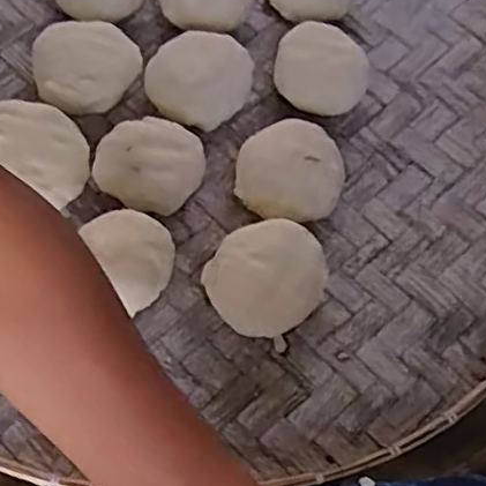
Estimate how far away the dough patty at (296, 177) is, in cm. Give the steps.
Edges: (234, 172), (345, 172)
Real span ≈ 9.5 cm
Span in pixels = 345 - 234 = 111 px
Focal length ≈ 720 px
Depth = focal length × real span / span in pixels = 720 × 9.5 / 111 = 61.6 cm
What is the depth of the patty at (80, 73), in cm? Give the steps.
Edges: (31, 66), (143, 66)
Real span ≈ 9.9 cm
Span in pixels = 143 - 31 = 112 px
Depth = focal length × real span / span in pixels = 720 × 9.9 / 112 = 63.6 cm
